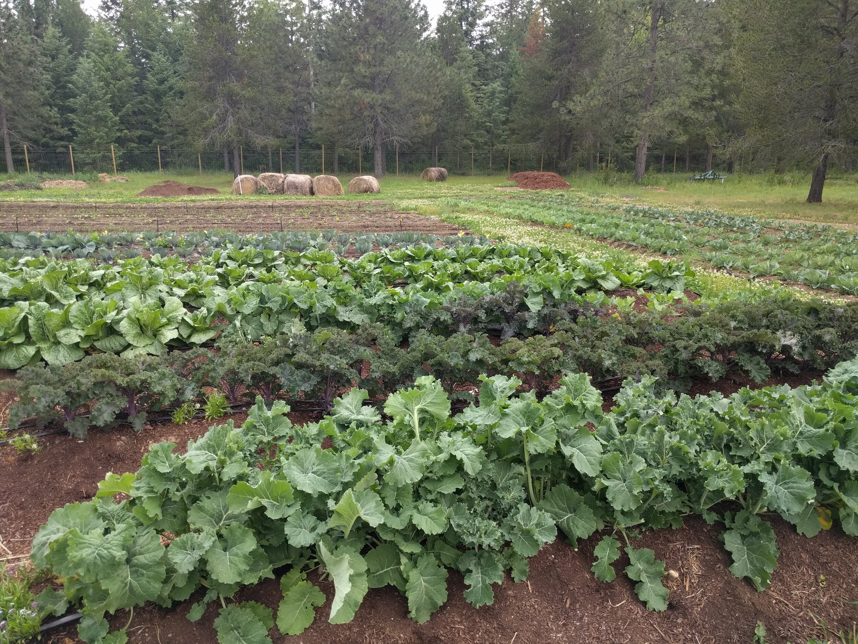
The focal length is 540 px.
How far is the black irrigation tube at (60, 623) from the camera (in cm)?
224.0
